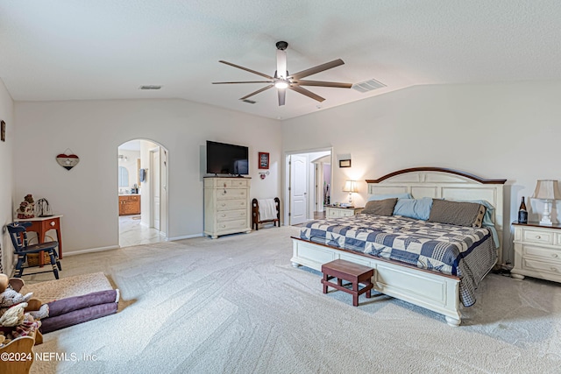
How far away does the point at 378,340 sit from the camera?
7.23 ft

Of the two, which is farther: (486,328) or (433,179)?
(433,179)

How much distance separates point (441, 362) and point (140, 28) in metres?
3.78

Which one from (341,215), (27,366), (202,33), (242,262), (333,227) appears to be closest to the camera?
(27,366)

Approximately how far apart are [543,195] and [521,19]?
7.67 feet

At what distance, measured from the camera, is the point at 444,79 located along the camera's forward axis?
4211 millimetres

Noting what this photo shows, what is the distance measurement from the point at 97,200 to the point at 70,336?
3.16 meters

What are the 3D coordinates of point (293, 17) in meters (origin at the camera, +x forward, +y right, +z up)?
(2.63, 0.13, 1.67)

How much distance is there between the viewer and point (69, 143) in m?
4.54

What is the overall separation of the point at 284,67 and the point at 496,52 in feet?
7.81

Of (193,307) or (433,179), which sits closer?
(193,307)

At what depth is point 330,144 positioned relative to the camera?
21.1 feet

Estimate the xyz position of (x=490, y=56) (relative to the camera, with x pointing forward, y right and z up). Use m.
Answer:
(3.10, 2.44, 1.52)

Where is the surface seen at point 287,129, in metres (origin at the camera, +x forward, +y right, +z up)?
(7.52, 0.19, 1.63)

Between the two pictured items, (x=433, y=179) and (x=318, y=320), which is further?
(x=433, y=179)

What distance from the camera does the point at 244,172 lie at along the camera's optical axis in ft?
21.7

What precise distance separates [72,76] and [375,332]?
456 cm

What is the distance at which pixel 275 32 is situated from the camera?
2930 mm

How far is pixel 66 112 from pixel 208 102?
8.32 ft

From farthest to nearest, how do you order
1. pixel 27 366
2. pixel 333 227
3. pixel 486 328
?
pixel 333 227
pixel 486 328
pixel 27 366

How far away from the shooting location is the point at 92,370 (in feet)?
6.08

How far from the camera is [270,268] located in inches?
154

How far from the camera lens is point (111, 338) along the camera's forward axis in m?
2.22
